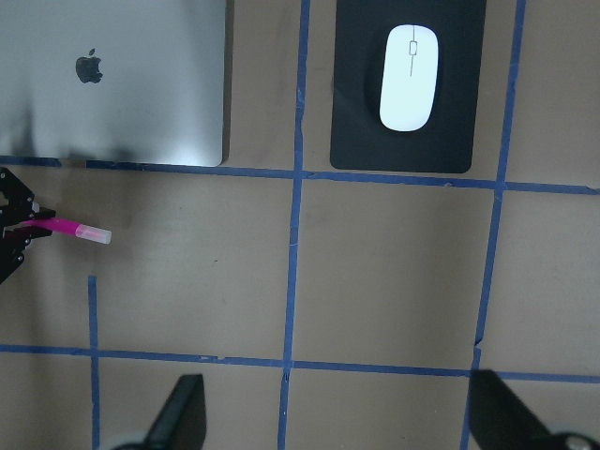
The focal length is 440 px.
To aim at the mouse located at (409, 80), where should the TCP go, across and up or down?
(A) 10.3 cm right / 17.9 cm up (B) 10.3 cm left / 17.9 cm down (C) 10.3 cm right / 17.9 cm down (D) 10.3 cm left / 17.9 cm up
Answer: A
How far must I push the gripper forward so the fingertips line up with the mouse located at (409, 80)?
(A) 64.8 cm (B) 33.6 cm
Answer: B
